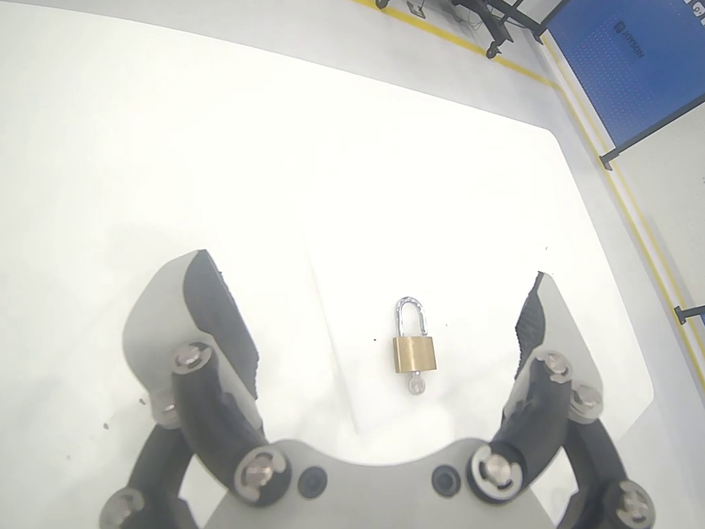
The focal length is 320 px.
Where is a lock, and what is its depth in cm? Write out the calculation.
Location: (412, 352)
Opposite edges: (405, 297), (420, 394)
Span in the image = √((420 - 405)² + (394 - 297)²) = 98 px
Physical span ≈ 9.7 cm
Depth = focal length · physical span / span in the image = 320 · 9.7 / 98 = 31.7 cm
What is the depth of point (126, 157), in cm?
24.7
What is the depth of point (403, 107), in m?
0.46
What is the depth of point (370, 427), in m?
0.28
